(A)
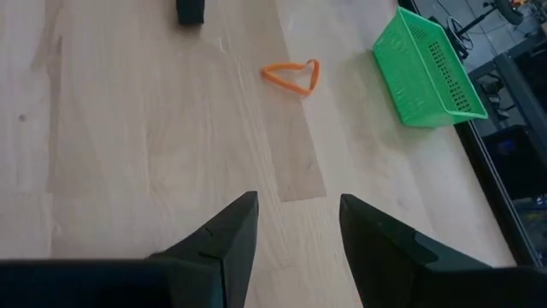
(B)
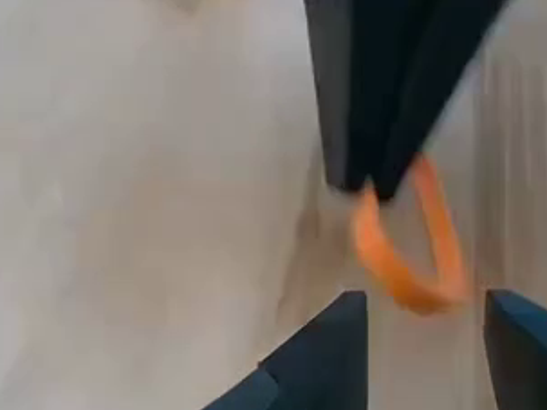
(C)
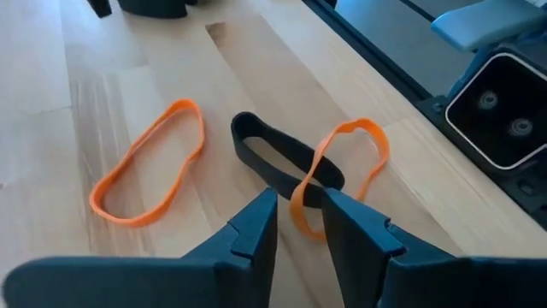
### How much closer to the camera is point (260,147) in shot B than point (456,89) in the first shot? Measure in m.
0.219m

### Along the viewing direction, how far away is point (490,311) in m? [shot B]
roughly 0.096m

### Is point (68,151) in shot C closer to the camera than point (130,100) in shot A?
yes

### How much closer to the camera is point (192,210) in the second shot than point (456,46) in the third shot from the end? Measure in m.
3.205m

